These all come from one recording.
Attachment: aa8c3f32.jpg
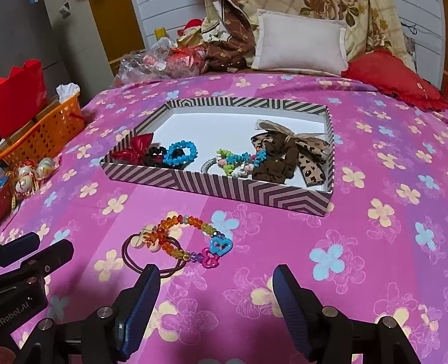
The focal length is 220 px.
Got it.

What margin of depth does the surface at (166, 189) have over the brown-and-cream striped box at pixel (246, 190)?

5.4cm

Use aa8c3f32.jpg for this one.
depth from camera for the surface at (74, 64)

127.7cm

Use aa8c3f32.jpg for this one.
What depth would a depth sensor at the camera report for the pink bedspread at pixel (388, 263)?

16.3cm

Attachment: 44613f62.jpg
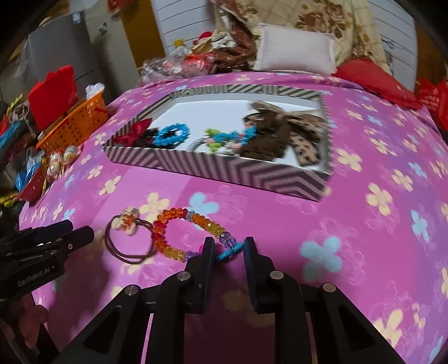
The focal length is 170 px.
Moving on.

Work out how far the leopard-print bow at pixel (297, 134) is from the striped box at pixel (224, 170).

10.0cm

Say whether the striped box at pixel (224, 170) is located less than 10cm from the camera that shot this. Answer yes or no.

no

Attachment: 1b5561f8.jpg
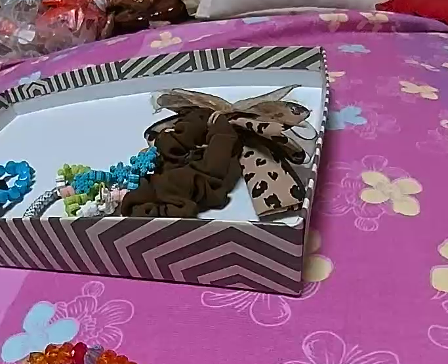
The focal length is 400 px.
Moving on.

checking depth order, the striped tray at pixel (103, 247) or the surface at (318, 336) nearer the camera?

the surface at (318, 336)

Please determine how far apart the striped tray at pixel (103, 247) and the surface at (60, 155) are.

16.3cm

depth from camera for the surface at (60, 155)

29.8cm

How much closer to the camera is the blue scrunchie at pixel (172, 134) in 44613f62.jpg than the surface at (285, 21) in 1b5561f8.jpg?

22.8cm

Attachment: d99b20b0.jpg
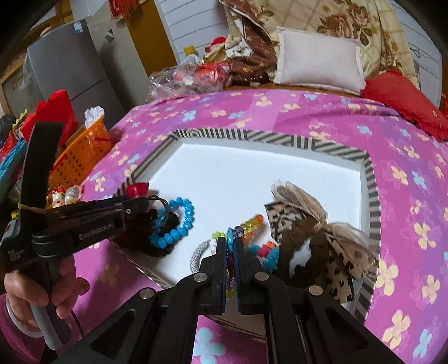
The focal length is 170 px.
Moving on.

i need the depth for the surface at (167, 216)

20.0cm

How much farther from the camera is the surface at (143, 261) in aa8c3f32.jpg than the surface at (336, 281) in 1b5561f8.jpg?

4.8cm

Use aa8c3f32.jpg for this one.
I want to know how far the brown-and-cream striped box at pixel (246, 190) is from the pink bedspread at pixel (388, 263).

17.2cm

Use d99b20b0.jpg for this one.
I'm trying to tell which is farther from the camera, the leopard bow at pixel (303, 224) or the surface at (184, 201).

the surface at (184, 201)

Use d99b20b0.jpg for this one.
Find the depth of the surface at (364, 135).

23.7cm

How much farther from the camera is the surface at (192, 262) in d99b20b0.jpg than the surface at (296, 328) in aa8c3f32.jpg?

9.5cm

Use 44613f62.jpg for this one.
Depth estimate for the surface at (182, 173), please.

19.7cm

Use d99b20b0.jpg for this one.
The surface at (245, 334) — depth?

9.2cm

